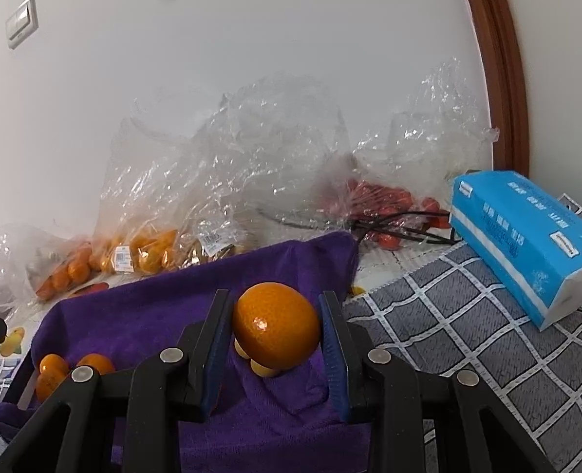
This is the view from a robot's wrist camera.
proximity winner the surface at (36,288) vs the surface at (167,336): the surface at (167,336)
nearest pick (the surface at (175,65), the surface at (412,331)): the surface at (412,331)
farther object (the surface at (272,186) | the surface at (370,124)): the surface at (370,124)
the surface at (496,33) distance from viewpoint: 31.2 centimetres
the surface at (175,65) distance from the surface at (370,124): 30.8 centimetres
